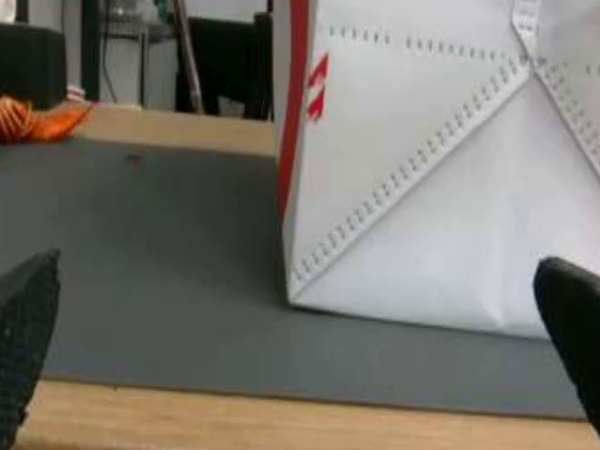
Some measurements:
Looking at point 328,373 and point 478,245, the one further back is point 478,245.
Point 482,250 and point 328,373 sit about 91 millimeters from each other.
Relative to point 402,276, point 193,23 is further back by 2507 millimeters.
